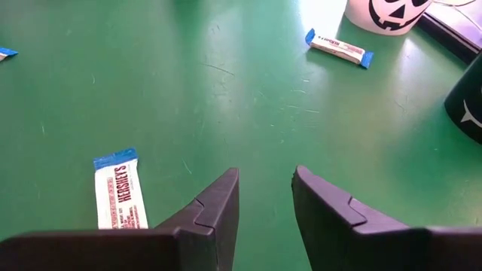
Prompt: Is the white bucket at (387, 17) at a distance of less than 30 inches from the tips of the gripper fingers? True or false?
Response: true

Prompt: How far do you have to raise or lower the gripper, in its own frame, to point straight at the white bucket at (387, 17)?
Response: up by 3.7 inches

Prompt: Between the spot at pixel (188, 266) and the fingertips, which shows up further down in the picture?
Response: the spot at pixel (188, 266)

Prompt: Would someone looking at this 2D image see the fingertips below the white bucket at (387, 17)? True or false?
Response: true

